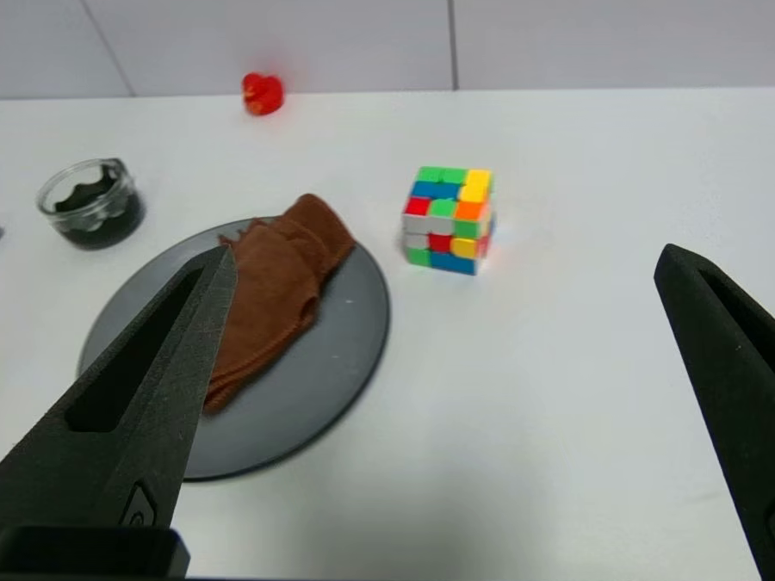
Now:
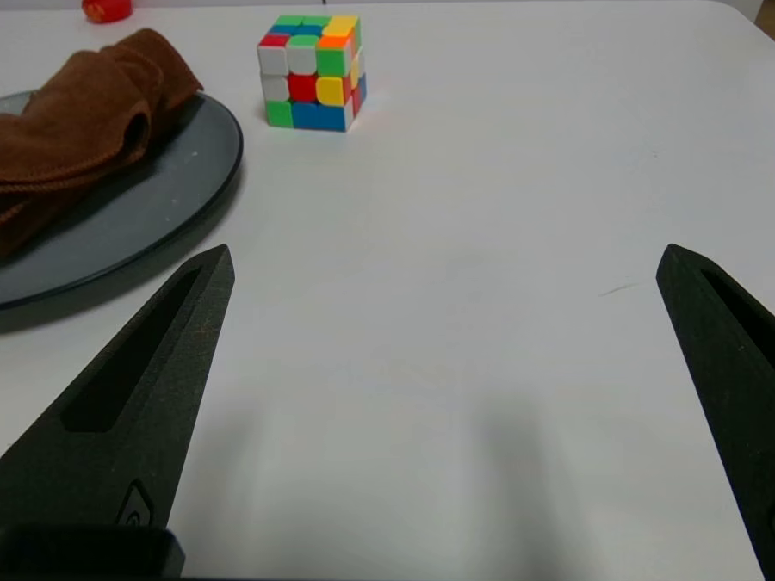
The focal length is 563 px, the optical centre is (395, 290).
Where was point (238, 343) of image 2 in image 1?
[390, 521]
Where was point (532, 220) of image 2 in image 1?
[639, 407]
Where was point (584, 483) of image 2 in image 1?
out of view
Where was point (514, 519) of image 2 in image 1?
out of view
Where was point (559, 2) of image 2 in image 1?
[694, 87]
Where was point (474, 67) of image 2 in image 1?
[598, 187]
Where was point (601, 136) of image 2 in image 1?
hidden
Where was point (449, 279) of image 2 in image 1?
[560, 471]
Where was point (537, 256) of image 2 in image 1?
[640, 453]
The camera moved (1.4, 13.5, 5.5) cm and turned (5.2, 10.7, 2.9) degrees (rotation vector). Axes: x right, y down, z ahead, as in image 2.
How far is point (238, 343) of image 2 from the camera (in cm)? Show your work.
Same point in image 1: (390, 521)
Lens distortion: small
Corrected for the turn = (390, 521) rotated by (-5.2, -10.7, -2.9) degrees = (295, 591)
Shift in y = 591 − 343 = 248 px
Pixels from centre = 591 − 290 = 301 px
Depth = (focal length × move down − pixels from centre × move ahead) ÷ shift = (563 × 13.5 − 301 × 5.5) ÷ 248 = (7600.5 − 1655.5) ÷ 248 = 5945 ÷ 248 = 24.0 cm
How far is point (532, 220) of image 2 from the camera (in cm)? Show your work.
Same point in image 1: (639, 407)
Lens distortion: small
Corrected for the turn = (639, 407) rotated by (-5.2, -10.7, -2.9) degrees = (532, 443)
Shift in y = 443 − 220 = 223 px
Pixels from centre = 443 − 290 = 153 px
Depth = (focal length × move down − pixels from centre × move ahead) ÷ shift = (563 × 13.5 − 153 × 5.5) ÷ 223 = (7600.5 − 841.5) ÷ 223 = 6759 ÷ 223 = 30.3 cm
